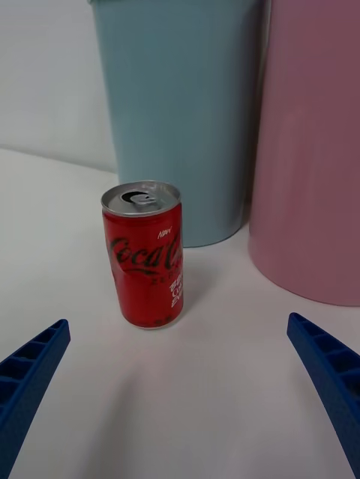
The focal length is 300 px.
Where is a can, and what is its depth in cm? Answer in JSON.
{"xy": [146, 258], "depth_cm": 18.8}
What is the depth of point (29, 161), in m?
0.582
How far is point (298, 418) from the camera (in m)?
0.172
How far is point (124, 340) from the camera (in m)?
0.222
